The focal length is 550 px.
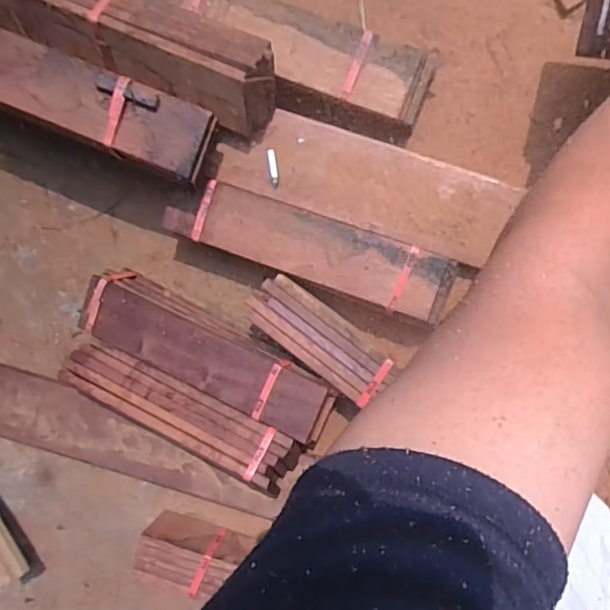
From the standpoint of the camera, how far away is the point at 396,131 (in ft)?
2.013

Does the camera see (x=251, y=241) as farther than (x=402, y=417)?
Yes

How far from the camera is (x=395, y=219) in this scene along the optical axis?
1.912 feet

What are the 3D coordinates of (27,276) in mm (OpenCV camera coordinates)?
(-388, -35, 812)

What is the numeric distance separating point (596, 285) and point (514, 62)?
16.88 inches

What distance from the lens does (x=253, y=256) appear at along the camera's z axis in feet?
1.966

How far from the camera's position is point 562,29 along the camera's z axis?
1.871 ft

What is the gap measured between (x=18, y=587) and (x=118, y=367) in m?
0.394

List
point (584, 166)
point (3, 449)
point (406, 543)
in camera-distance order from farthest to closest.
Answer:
point (3, 449) > point (584, 166) > point (406, 543)

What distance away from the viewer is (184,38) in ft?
1.851

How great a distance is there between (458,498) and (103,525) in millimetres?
693

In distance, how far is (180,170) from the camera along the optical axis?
0.564 metres

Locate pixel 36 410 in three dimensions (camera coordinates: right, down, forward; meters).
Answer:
(-0.352, 0.142, 0.735)

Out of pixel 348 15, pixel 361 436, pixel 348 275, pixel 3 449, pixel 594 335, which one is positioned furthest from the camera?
pixel 3 449

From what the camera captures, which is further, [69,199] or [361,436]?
[69,199]

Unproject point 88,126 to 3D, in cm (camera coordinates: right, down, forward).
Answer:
(-21.8, -17.6, 60.2)

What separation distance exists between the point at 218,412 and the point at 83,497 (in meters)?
0.280

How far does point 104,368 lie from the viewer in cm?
64.9

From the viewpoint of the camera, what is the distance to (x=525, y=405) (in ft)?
0.622

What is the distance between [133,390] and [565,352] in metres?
0.521

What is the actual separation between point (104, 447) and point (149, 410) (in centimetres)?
12.2

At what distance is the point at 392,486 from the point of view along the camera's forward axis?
17.0 cm
